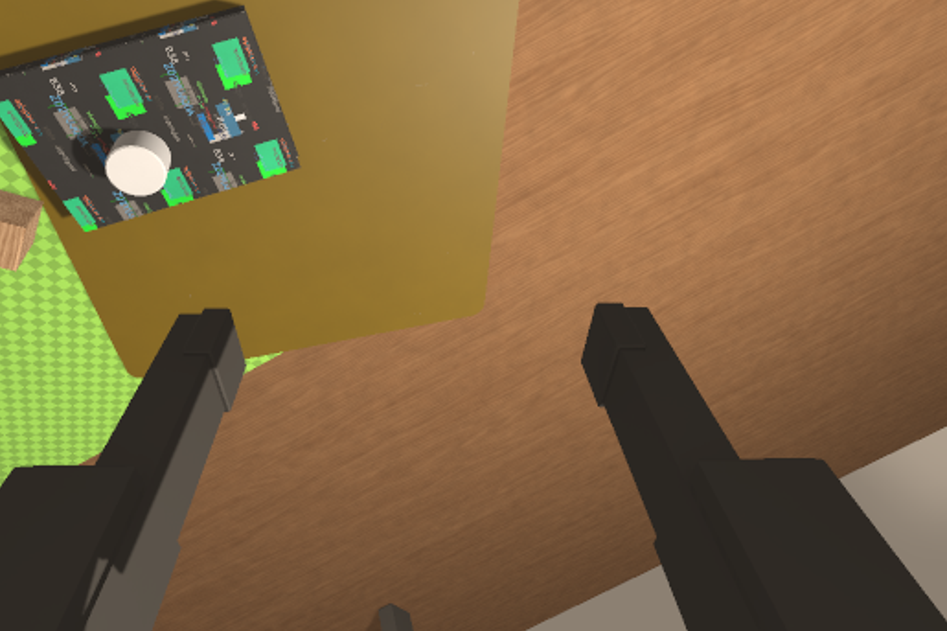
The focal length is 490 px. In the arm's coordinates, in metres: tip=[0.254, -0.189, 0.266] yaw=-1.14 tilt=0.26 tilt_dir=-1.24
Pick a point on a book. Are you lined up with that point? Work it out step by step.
Book: pixel (153, 92)
Where the gripper would land: (307, 55)
Error right in the image ≈ -0.110 m
Error up in the image ≈ -0.010 m
Image right, in the arm's axes = (cos(yaw), sin(yaw)) = (cos(-1.14), sin(-1.14)) = (0.418, -0.909)
Image up, in the arm's axes = (-sin(yaw), cos(yaw)) = (0.909, 0.418)
Move = error right × image right + error up × image up = -0.110 × (0.418, -0.909) + (-0.010) × (0.909, 0.418) = (-0.055, 0.096) m
Goal = tip + move = (0.254, -0.189) + (-0.055, 0.096) = (0.199, -0.093) m
Length of the move = √((-0.055)² + 0.096²) = 0.111 m
Lined up (within 0.02 m)? 0.111 ≥ 0.02, so no
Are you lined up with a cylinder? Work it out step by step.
Cylinder: pixel (138, 162)
Where the gripper would land: (307, 55)
Error right in the image ≈ -0.126 m
Error up in the image ≈ -0.047 m
Image right, in the arm's axes = (cos(yaw), sin(yaw)) = (cos(-1.14), sin(-1.14)) = (0.418, -0.909)
Image up, in the arm's axes = (-sin(yaw), cos(yaw)) = (0.909, 0.418)
Move = error right × image right + error up × image up = -0.126 × (0.418, -0.909) + (-0.047) × (0.909, 0.418) = (-0.095, 0.095) m
Goal = tip + move = (0.254, -0.189) + (-0.095, 0.095) = (0.159, -0.094) m
Length of the move = √((-0.095)² + 0.095²) = 0.134 m
Lined up (within 0.02 m)? 0.134 ≥ 0.02, so no
